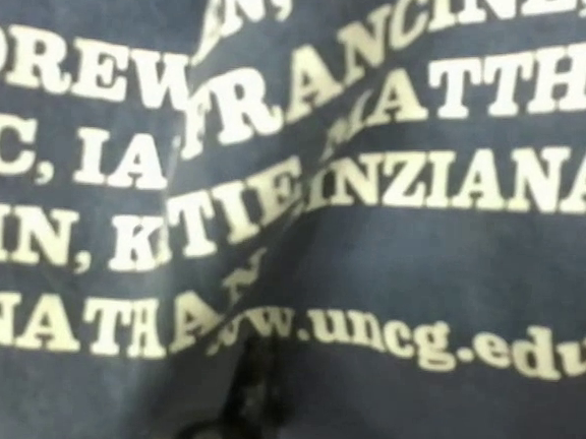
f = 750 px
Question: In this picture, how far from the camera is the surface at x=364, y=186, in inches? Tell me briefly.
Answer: The surface at x=364, y=186 appears at a camera distance of 5.1in.

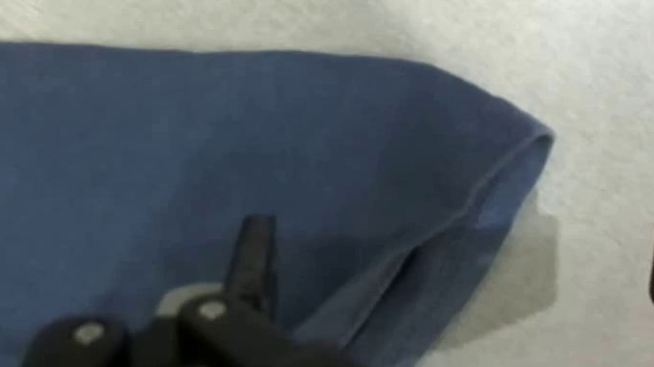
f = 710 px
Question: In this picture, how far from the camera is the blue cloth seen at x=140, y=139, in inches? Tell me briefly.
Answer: The blue cloth seen at x=140, y=139 appears at a camera distance of 8.2in.

